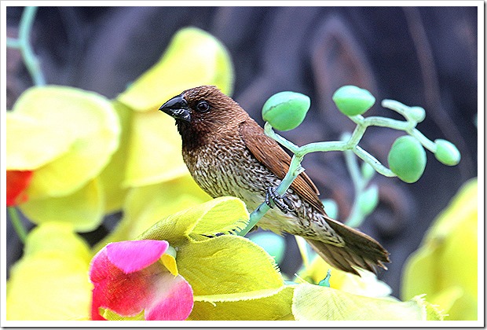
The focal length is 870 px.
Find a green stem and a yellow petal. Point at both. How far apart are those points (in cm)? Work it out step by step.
Green stem: at (346, 148), depth ≈ 29.5 cm
Yellow petal: at (352, 306), depth ≈ 29.4 cm
Gap in the image plane ≈ 5.3 cm
Depth gap = 29.5 - 29.4 = 0.1 cm
Distance = √(gap in the image plane² + depth gap²) = √(5.3² + 0.1²) = 5.3 cm
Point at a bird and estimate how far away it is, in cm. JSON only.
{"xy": [258, 177], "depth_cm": 33.8}
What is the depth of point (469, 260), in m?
0.46
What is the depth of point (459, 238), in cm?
46.8
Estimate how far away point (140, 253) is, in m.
0.28
